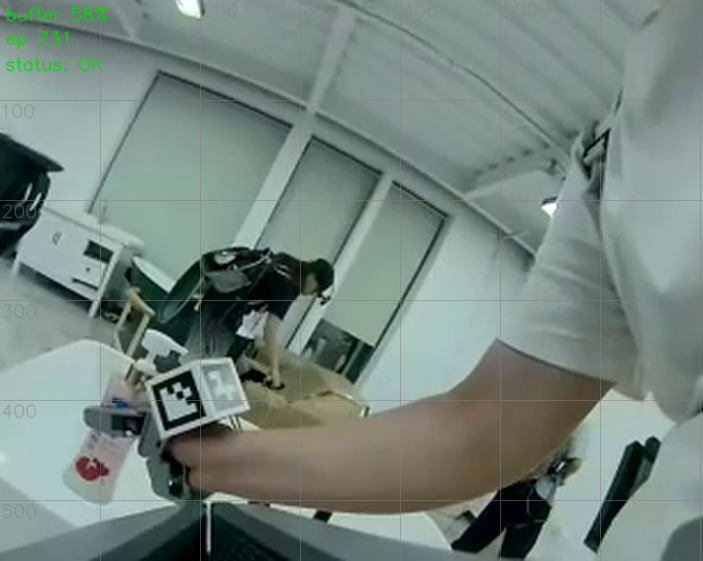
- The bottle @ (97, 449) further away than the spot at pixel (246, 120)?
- nope
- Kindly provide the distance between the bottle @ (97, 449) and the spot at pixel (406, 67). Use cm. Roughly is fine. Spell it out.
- two hundred ninety-five centimetres
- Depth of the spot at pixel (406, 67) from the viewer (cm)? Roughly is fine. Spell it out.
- two hundred fifty-five centimetres
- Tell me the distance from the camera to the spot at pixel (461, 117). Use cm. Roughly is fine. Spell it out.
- two hundred eighty-five centimetres
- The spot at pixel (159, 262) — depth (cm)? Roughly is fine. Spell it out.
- three hundred five centimetres
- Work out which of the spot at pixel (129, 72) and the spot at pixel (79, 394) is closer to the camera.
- the spot at pixel (79, 394)
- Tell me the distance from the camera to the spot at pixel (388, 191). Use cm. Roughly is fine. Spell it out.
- three hundred sixty-five centimetres
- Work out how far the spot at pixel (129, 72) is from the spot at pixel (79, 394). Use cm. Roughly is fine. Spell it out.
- three hundred seventy-one centimetres
